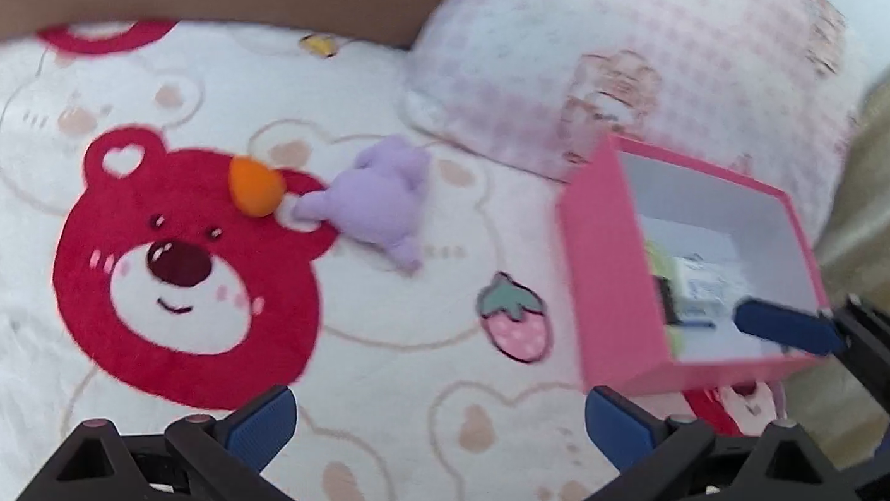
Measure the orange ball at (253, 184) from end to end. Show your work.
Real span ≈ 3.9 cm
Opposite edges: (241, 211), (264, 163)
Span in pixels = √((264 - 241)² + (211 - 163)²) = 53 px
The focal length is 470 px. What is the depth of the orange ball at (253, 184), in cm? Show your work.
Distance from the camera = focal length × real span / span in pixels = 470 × 3.9 / 53 = 34.6 cm
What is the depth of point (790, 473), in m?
0.069
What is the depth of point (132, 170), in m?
0.325
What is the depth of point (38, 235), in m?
0.272
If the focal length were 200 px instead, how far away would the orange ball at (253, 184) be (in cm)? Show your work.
Distance from the camera = focal length × real span / span in pixels = 200 × 3.9 / 53 = 14.7 cm
